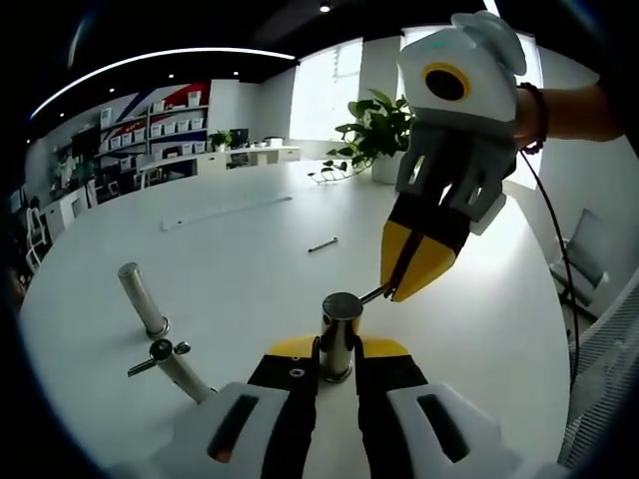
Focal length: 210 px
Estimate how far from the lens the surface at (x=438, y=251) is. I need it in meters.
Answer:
0.110 m
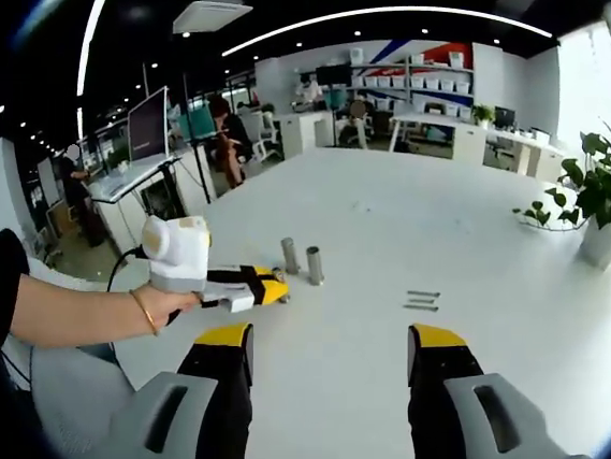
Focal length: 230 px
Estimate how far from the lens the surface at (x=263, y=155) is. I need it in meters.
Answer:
2.654 m
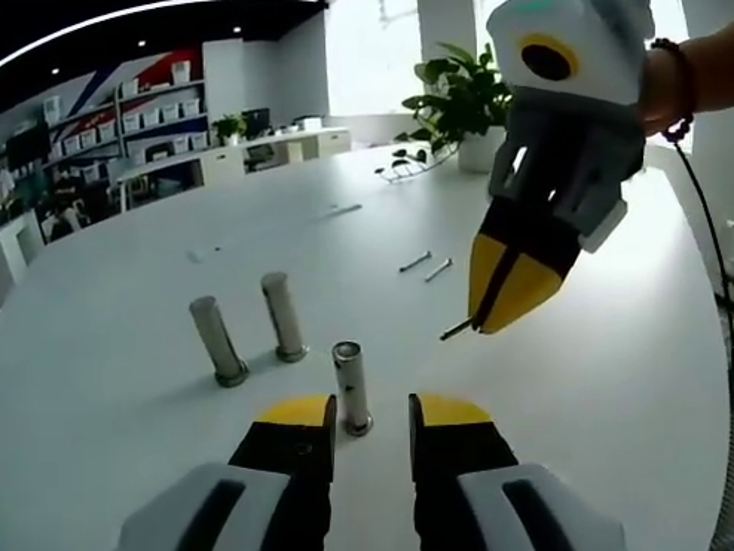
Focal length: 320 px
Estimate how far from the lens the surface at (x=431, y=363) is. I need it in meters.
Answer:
0.212 m
